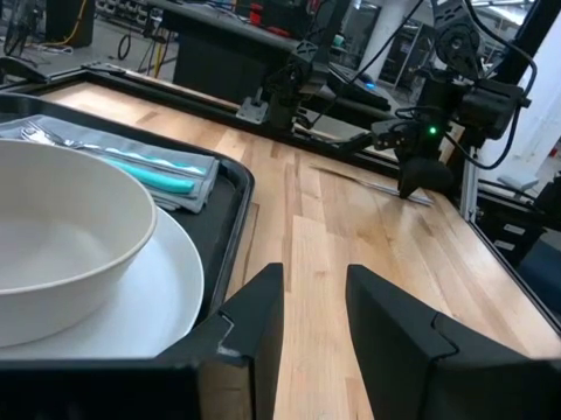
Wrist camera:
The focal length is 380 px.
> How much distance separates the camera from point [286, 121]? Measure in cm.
75.2 centimetres.
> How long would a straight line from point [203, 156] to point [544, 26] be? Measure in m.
0.649 metres.
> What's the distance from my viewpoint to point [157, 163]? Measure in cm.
44.5 centimetres.
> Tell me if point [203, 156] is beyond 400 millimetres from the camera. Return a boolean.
True
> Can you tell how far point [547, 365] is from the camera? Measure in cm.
3.6 centimetres.
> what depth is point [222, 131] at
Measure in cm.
71.5 centimetres.
